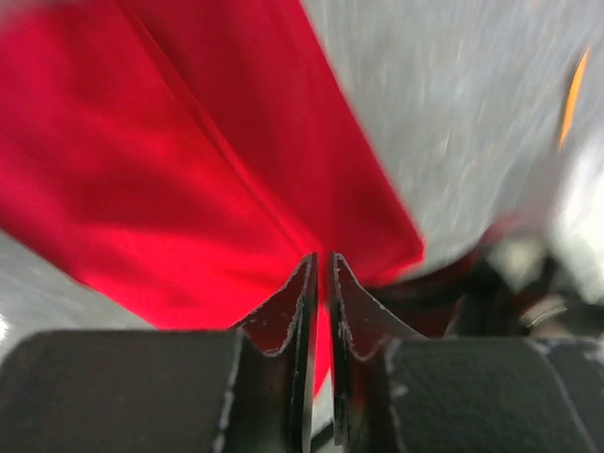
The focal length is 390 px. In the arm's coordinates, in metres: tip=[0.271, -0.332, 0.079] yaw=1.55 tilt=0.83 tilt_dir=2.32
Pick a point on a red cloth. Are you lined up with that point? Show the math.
Red cloth: at (185, 151)
Where the gripper would land if lowered vertically: (238, 215)
Gap right in the picture: about -0.024 m
Gap up in the picture: about 0.036 m
Picture right, in the arm's axes = (cos(yaw), sin(yaw)) = (cos(1.55), sin(1.55)) = (0.021, 1.000)
Picture up, in the arm's axes = (-sin(yaw), cos(yaw)) = (-1.000, 0.021)
Move = gap right * picture right + gap up * picture up = -0.024 * (0.021, 1.000) + 0.036 * (-1.000, 0.021) = (-0.037, -0.023) m
New position = tip + move = (0.271, -0.332) + (-0.037, -0.023) = (0.234, -0.355) m
Distance to move = sqrt((-0.037)^2 + (-0.023)^2) = 0.044 m
Lined up (within 0.02 m)? 0.044 >= 0.02, so no
